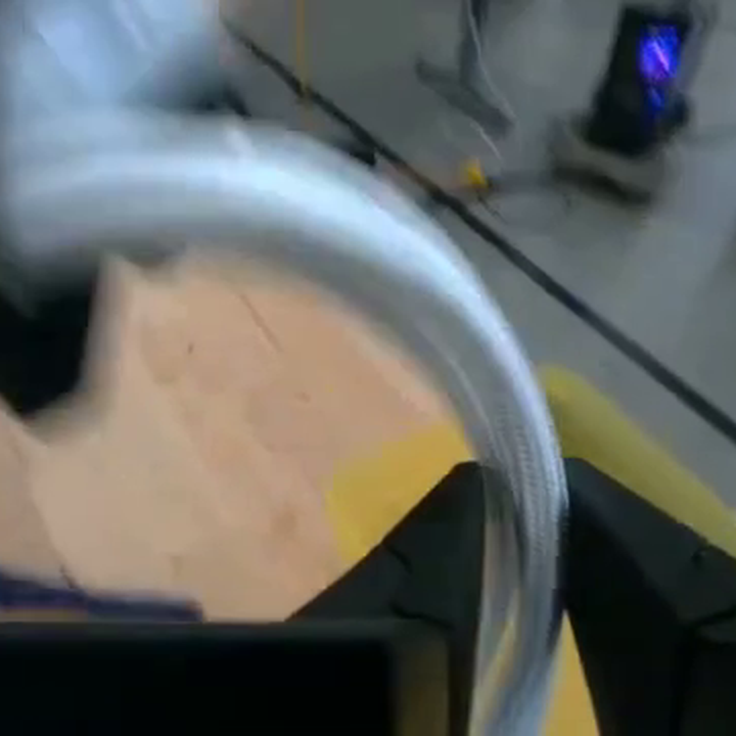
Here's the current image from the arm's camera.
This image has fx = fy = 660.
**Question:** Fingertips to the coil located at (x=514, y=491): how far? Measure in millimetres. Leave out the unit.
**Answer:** 15

